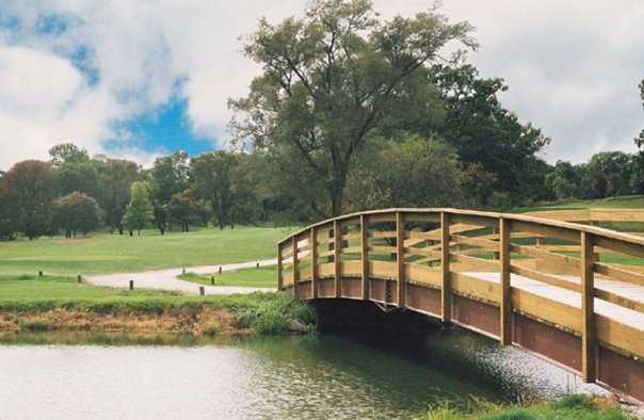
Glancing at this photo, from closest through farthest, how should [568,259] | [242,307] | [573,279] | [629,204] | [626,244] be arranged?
[626,244] < [568,259] < [573,279] < [242,307] < [629,204]

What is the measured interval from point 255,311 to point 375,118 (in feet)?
64.8

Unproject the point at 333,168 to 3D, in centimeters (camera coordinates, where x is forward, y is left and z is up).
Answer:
(4106, -58, 214)

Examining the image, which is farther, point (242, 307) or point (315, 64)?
point (315, 64)

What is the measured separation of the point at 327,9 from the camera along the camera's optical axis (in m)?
38.9

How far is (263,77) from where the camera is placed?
39875mm

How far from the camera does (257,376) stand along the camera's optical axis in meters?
17.0

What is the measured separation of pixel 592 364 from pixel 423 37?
31.3 m

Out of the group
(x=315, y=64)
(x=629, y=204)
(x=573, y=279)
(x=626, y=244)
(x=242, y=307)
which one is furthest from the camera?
(x=629, y=204)

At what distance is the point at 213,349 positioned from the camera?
20.5 meters

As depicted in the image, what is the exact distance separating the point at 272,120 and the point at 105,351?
21372 mm

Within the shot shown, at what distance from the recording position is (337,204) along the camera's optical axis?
4044cm

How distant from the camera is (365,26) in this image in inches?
1550

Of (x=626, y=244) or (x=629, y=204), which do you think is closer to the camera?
(x=626, y=244)

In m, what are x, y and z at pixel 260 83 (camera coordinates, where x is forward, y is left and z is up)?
(39.91, 3.11, 6.40)

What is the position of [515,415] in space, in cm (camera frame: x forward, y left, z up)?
(1062, -261, -277)

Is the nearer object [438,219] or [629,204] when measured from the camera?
[438,219]

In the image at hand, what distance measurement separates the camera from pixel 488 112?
68500 millimetres

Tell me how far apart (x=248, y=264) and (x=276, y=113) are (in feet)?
35.4

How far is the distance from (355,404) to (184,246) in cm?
4914

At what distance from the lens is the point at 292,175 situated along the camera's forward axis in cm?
4016

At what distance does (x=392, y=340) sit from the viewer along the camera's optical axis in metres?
22.3

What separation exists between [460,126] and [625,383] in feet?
189
